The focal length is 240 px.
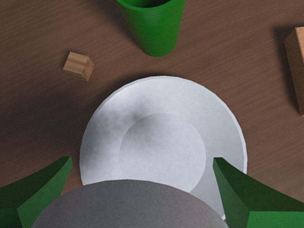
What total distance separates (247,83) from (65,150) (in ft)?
0.732

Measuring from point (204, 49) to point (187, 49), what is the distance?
21 mm

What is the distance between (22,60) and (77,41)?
0.076 m

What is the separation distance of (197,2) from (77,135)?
22.3 centimetres

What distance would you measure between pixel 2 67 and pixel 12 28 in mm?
56

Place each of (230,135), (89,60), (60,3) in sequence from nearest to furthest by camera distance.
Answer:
(230,135) → (89,60) → (60,3)

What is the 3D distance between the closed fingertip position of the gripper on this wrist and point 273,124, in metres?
0.173

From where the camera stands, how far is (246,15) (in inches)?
11.57

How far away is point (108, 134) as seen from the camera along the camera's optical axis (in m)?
0.263

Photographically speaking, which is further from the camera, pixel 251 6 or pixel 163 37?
pixel 251 6

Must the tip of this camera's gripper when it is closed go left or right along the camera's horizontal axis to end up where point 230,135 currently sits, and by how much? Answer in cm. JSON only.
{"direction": "right", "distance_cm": 8.6}

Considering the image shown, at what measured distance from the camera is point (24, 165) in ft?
0.906

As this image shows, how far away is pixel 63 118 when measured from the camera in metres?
0.285

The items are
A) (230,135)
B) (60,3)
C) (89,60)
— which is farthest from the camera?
(60,3)

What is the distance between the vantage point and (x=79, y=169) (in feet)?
0.882

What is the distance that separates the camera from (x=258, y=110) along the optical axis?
265 mm

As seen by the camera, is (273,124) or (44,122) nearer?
(273,124)

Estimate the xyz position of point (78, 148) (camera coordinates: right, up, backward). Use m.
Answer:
(-0.084, -0.040, -0.275)

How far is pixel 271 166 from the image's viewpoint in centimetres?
25.0

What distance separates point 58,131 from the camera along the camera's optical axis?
0.925ft

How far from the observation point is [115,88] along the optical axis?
0.288 meters

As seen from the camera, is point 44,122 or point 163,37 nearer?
point 163,37

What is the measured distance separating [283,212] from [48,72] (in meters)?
0.290

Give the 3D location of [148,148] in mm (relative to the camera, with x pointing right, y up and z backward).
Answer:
(-4, -38, -263)

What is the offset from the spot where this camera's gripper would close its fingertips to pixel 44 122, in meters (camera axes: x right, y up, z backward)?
(-0.123, 0.022, -0.125)

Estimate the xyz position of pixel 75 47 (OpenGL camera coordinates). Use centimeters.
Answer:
(-9.9, 8.6, -30.7)
